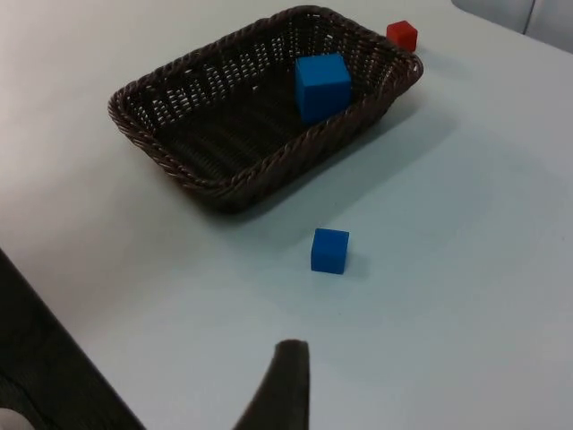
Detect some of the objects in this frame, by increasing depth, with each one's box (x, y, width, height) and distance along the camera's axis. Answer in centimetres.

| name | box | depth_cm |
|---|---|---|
| small blue cube | [311, 228, 38, 46] | 46.2 |
| small blue cube | [295, 54, 56, 70] | 55.2 |
| brown wicker basket | [108, 6, 315, 205] | 60.8 |
| red cube | [387, 21, 31, 31] | 68.1 |

